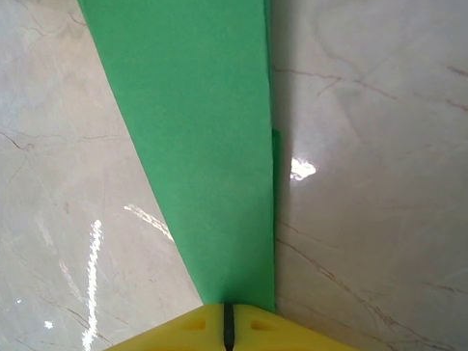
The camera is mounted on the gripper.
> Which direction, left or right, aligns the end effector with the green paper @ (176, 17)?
left
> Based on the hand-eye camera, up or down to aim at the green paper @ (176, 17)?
up
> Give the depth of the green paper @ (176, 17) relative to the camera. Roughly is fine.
7 centimetres
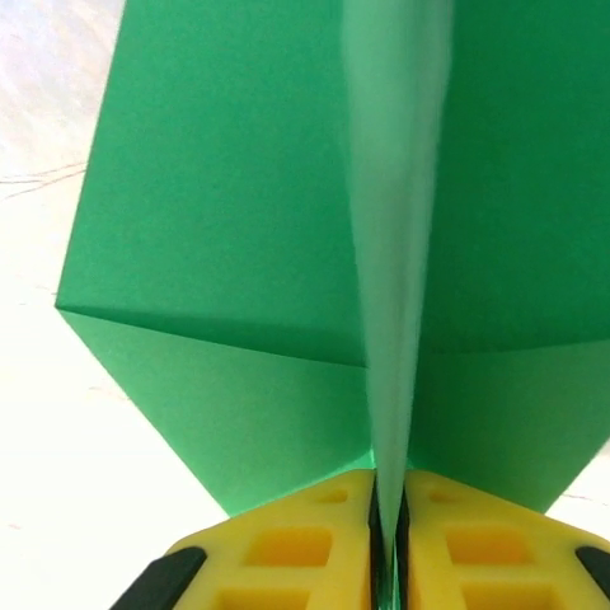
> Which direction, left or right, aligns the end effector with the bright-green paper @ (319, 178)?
left
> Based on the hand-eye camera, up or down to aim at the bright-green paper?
up
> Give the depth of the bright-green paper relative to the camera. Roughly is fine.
8 centimetres
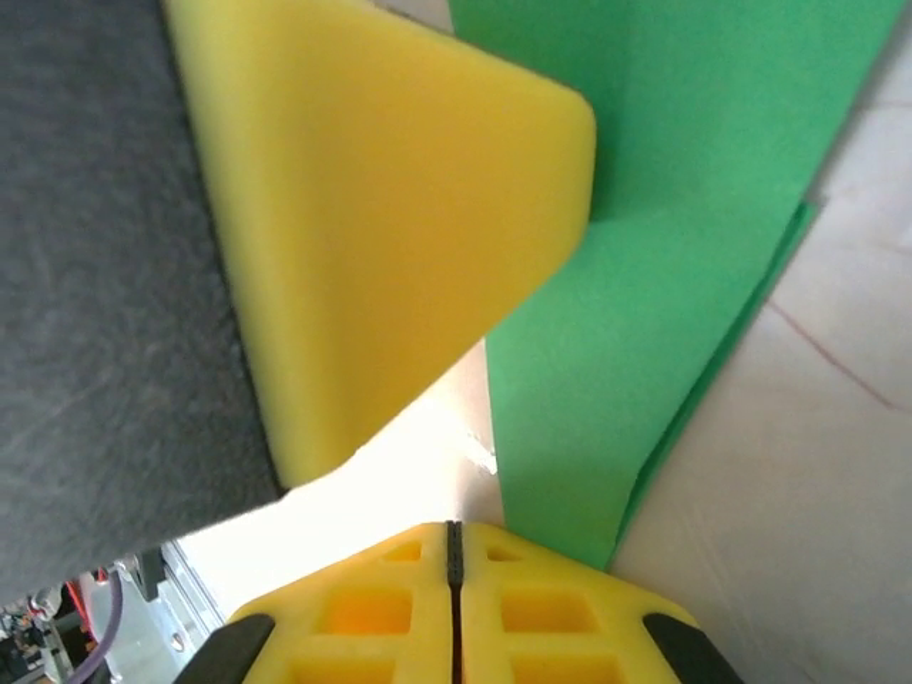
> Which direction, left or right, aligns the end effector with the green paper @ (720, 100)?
right
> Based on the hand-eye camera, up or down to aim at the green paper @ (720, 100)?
up
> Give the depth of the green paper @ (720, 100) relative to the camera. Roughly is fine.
5 centimetres
